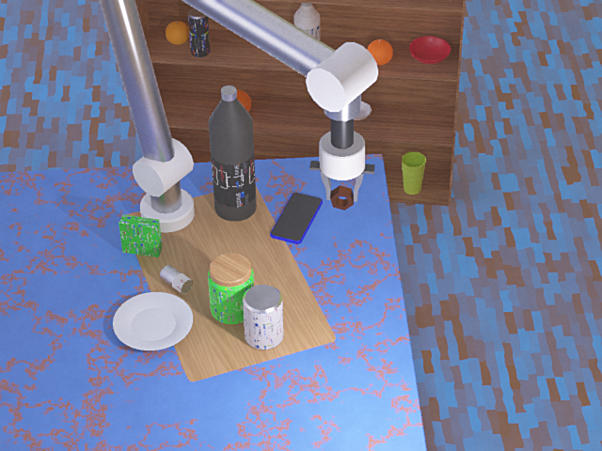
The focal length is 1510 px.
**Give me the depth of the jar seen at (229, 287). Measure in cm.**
around 285 centimeters

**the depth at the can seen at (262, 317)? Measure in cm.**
around 280 centimeters

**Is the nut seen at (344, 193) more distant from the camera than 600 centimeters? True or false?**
false

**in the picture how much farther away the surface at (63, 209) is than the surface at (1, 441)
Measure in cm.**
around 45 centimeters

